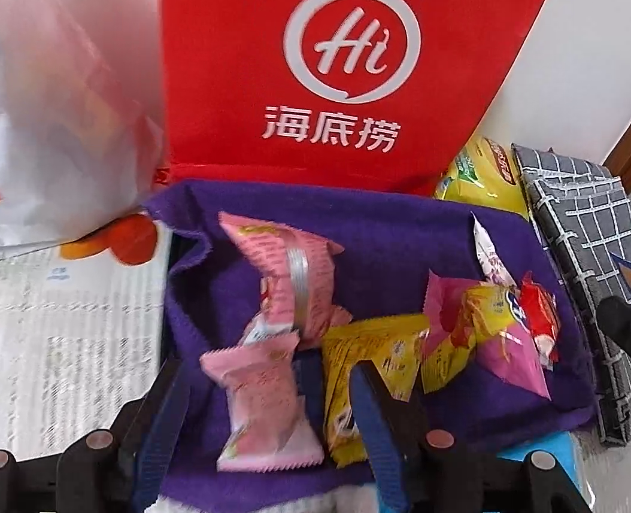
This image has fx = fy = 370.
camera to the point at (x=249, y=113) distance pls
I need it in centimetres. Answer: Around 22.5 cm.
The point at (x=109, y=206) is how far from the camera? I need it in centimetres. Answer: Around 24.2 cm.
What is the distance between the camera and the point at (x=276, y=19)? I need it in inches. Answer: Around 6.8 in.
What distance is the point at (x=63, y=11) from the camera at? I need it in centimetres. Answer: Around 15.4 cm.
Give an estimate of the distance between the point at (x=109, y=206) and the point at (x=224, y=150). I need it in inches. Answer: Around 3.8 in.
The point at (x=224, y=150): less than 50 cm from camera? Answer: Yes.
